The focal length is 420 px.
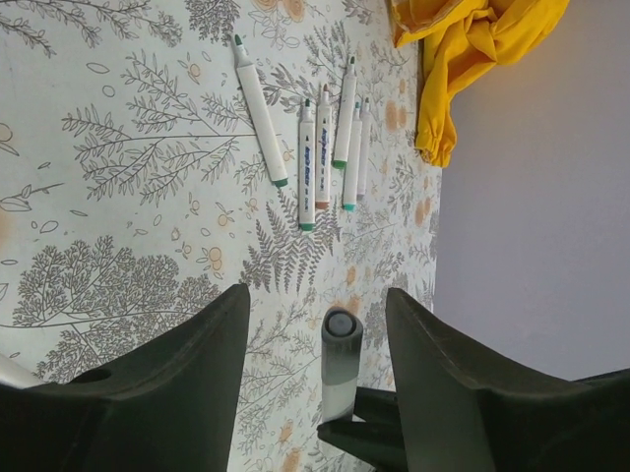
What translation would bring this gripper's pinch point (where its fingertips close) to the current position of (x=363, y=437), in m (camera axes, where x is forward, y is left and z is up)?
(0.012, -0.017, -0.057)

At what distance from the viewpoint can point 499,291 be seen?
2.443 feet

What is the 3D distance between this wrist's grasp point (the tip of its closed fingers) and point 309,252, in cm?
24.3

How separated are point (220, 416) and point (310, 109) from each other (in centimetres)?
30.2

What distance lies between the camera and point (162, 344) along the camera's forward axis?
0.091 meters

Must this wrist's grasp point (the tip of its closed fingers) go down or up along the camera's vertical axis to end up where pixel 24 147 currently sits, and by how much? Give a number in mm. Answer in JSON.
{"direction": "up", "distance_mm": 59}

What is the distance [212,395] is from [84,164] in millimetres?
160

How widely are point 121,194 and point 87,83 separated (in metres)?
0.056

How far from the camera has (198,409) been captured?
0.087 meters

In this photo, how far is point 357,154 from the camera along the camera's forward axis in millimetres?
433

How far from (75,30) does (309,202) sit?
8.20 inches

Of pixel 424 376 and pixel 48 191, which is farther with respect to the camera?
pixel 48 191

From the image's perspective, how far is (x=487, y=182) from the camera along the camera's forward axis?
0.739 m

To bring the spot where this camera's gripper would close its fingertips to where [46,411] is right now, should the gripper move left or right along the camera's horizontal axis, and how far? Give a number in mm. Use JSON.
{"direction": "left", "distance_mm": 30}

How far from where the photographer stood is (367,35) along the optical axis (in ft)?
1.498

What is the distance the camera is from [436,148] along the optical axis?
618 mm

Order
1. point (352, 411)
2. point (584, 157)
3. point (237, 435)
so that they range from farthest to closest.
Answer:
point (584, 157) → point (237, 435) → point (352, 411)

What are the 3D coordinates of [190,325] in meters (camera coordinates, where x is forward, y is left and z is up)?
(0.104, 0.030, -0.022)

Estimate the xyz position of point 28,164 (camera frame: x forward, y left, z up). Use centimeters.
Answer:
(18.9, 12.6, 3.1)

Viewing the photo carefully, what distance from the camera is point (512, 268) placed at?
729 millimetres

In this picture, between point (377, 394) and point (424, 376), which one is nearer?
point (424, 376)

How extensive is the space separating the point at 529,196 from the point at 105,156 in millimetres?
679

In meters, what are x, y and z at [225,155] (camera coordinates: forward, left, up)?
(0.291, 0.061, 0.055)

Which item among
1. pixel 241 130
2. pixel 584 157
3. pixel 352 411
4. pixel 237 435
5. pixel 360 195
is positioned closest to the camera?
pixel 352 411

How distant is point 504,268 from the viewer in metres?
0.736

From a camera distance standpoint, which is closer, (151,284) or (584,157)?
(151,284)

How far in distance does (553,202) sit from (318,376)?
51.2cm
